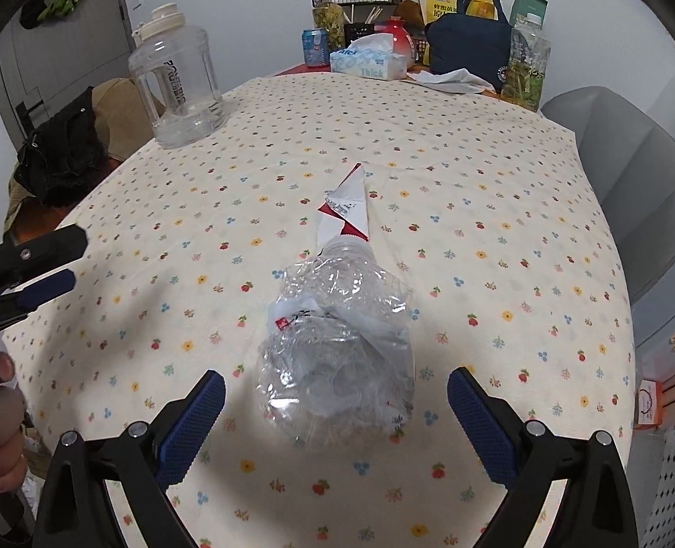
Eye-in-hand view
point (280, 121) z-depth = 0.336 m
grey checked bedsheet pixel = Not in the image
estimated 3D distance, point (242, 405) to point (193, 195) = 0.207 m
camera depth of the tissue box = 0.431 m
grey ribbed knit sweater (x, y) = Not in frame
